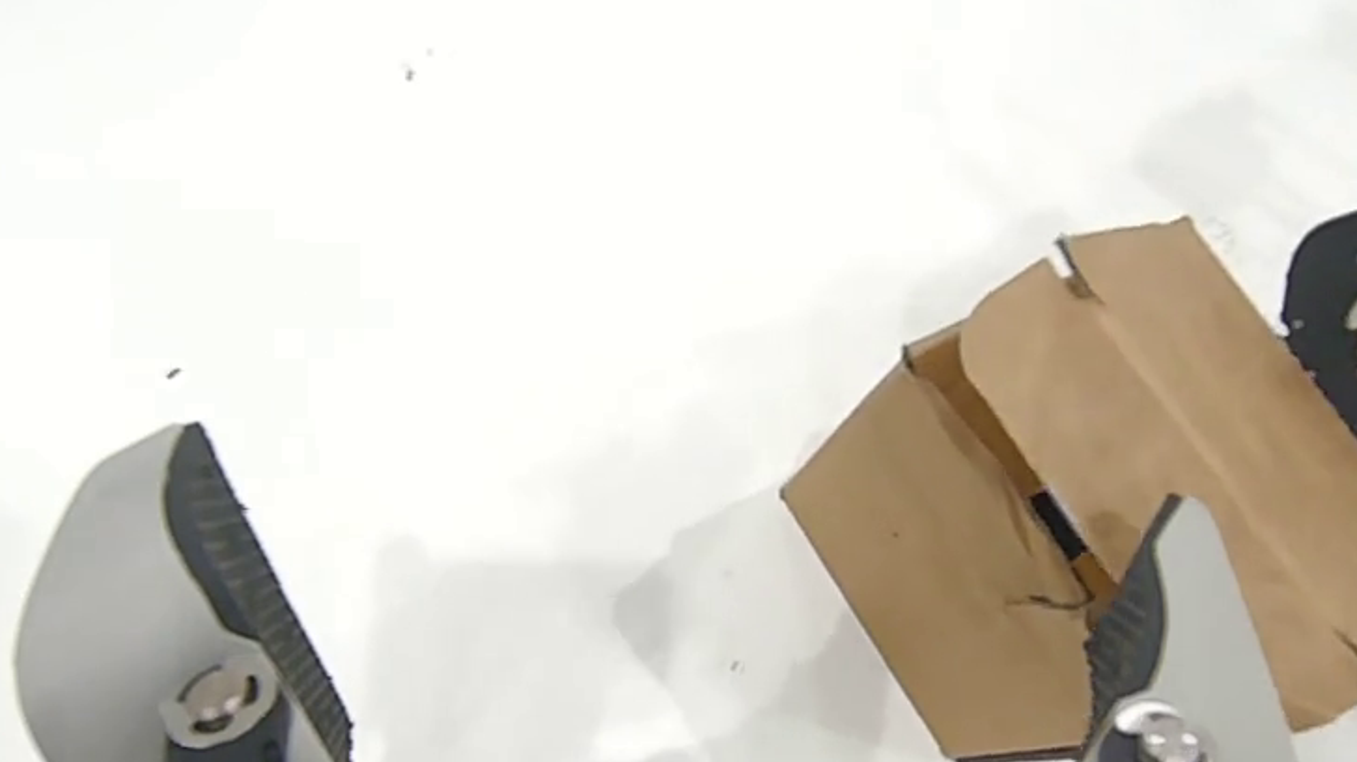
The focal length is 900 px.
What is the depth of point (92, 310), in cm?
21.2
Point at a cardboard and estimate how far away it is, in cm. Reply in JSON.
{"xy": [992, 486], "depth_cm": 17.3}
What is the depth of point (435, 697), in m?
0.20
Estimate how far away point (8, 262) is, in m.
0.21
